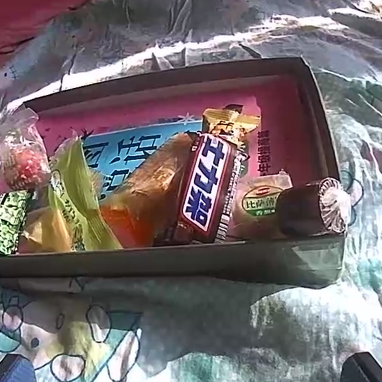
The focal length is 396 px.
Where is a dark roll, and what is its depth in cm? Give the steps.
Location: (308, 208)
Edges: (311, 182), (316, 236)
Span in the image = √((316 - 311)² + (236 - 182)²) = 54 px
Actual span ≈ 2.6 cm
Depth = focal length · actual span / span in the image = 396 · 2.6 / 54 = 19.1 cm
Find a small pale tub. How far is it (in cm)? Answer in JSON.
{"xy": [260, 202], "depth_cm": 21.7}
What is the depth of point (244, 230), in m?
0.21
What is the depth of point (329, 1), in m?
0.52
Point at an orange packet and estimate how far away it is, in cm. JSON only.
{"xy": [151, 189], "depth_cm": 24.3}
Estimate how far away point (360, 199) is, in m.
0.24
